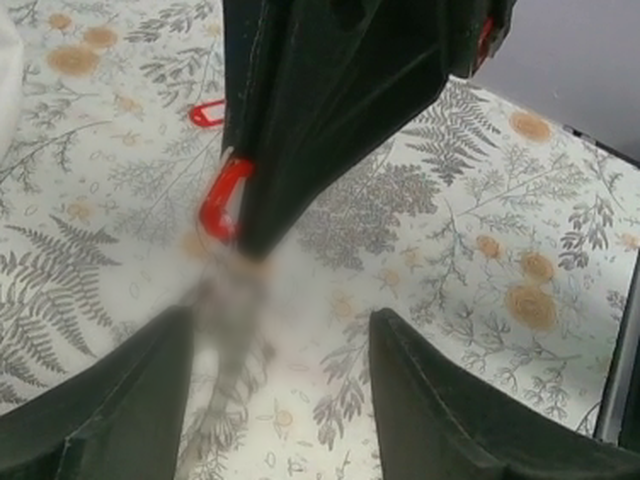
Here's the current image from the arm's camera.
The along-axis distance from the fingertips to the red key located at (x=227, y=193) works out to 3.8 cm.
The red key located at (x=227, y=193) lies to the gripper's left.
